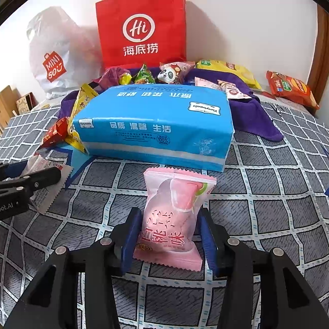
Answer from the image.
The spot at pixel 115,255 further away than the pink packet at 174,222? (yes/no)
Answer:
No
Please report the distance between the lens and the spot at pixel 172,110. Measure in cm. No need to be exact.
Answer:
13
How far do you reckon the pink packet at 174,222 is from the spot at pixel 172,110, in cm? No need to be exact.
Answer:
9
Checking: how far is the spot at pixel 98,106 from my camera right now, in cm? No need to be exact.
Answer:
14
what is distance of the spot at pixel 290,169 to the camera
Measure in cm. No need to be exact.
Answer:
14
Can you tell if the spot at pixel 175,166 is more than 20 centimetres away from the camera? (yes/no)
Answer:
No
